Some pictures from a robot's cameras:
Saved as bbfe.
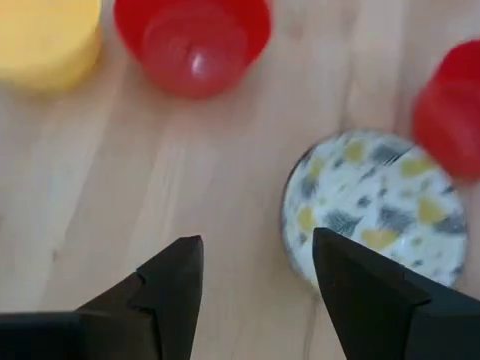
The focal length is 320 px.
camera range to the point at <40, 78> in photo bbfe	22.8 centimeters
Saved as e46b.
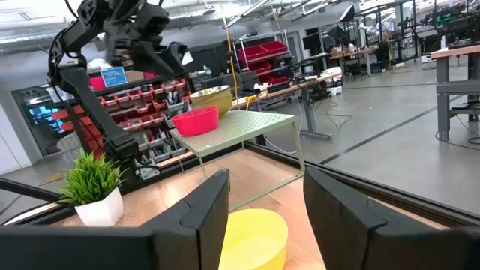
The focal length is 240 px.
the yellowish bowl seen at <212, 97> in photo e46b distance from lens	66.3 centimeters
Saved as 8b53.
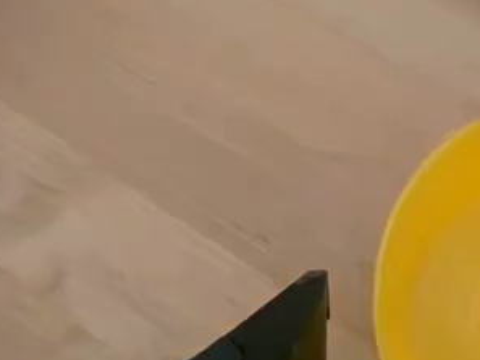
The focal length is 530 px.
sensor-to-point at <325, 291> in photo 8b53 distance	9.5 centimeters
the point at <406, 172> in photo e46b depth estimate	179.4 centimeters
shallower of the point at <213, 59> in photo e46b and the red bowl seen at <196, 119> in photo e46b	The red bowl seen at <196, 119> in photo e46b
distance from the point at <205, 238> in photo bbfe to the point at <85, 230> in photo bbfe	8.7 centimeters
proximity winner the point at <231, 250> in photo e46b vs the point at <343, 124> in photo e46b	The point at <231, 250> in photo e46b
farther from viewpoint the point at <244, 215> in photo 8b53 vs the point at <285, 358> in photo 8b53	The point at <244, 215> in photo 8b53
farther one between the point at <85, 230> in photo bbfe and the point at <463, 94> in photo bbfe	The point at <463, 94> in photo bbfe
